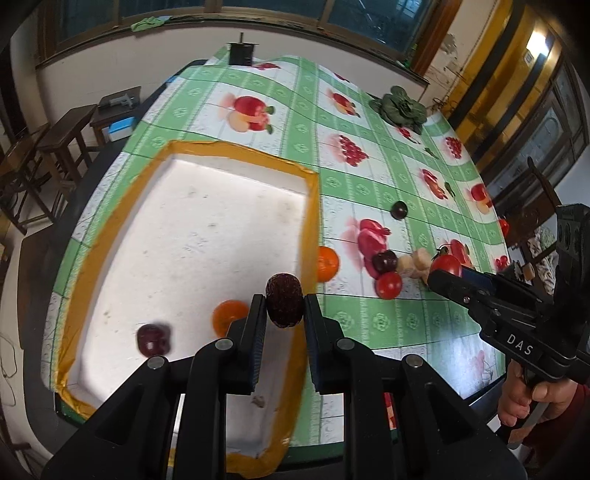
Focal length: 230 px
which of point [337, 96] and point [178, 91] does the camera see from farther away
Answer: Point [337, 96].
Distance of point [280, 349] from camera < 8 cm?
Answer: No.
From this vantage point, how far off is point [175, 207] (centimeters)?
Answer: 22.5 cm.
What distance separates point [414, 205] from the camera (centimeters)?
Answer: 34.2 cm.
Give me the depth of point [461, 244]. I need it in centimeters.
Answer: 33.4 cm.
